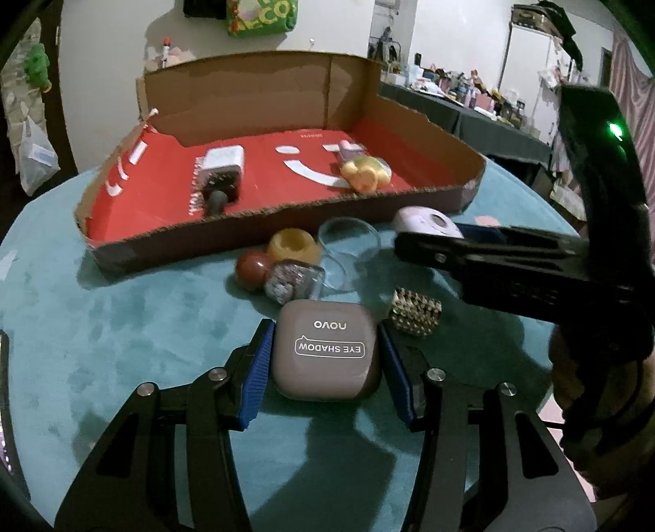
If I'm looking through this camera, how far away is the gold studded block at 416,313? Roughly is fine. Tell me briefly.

It's about 0.13 m away.

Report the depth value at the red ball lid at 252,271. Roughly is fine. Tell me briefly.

0.15 m or so.

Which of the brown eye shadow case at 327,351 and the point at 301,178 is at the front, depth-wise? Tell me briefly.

The brown eye shadow case at 327,351 is in front.

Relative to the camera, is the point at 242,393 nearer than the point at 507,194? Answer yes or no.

yes

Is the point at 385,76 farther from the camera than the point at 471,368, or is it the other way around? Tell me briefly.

The point at 385,76 is deeper.

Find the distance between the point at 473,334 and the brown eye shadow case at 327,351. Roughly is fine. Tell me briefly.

Roughly 0.11 m in a straight line.

